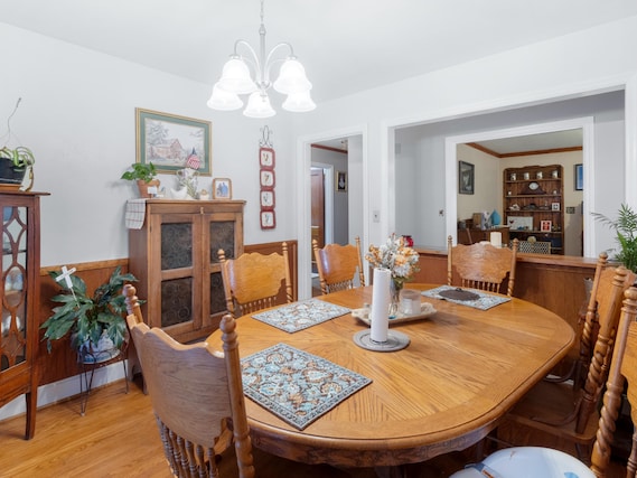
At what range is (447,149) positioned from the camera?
178 inches

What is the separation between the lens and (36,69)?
2.28m

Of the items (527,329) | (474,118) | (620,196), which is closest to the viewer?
(527,329)

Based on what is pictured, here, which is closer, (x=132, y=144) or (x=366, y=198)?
(x=132, y=144)

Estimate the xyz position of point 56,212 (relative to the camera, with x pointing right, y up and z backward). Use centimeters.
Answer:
(-173, 18, -238)

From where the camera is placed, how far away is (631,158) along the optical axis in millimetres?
2195

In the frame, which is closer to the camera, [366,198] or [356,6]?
[356,6]

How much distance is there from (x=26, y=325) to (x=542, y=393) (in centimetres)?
259

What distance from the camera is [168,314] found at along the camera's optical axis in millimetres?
2608

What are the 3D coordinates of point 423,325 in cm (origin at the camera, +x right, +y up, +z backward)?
(44, -36, -155)

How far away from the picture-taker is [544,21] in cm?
222

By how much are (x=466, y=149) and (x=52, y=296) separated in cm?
548

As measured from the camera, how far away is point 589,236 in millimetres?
3289

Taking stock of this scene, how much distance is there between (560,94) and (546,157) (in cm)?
541

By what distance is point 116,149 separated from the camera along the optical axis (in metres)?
2.66

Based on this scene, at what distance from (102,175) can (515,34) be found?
2963 millimetres

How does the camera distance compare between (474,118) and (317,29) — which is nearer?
(317,29)

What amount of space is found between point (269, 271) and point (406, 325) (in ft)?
2.82

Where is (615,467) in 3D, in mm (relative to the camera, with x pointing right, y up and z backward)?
(1435, -1105, -1784)

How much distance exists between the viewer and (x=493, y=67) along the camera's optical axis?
269 centimetres

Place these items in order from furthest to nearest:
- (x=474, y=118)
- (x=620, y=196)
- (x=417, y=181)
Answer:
(x=417, y=181)
(x=474, y=118)
(x=620, y=196)

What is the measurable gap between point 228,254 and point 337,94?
1.86 metres

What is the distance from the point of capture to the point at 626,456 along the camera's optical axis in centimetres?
179
